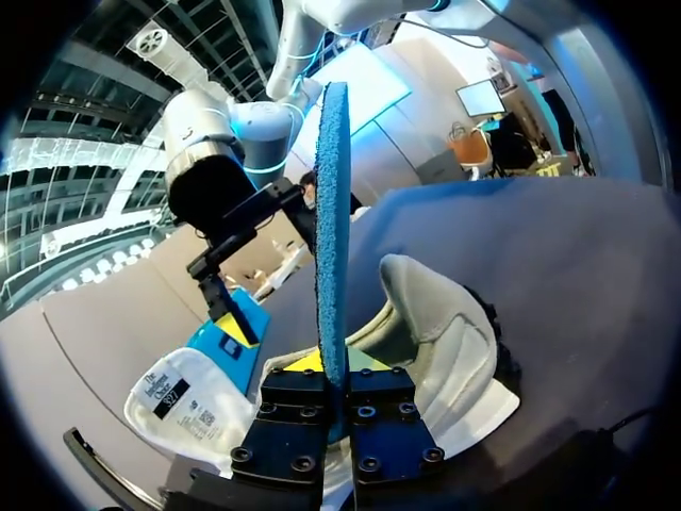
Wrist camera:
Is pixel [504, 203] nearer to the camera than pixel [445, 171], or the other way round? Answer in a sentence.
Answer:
That would be pixel [504, 203].
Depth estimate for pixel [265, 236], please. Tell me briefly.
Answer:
About 2.30 meters from the camera.
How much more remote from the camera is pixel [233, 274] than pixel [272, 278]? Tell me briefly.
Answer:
0.51 meters more distance.
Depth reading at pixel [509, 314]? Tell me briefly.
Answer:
Depth: 0.15 meters.
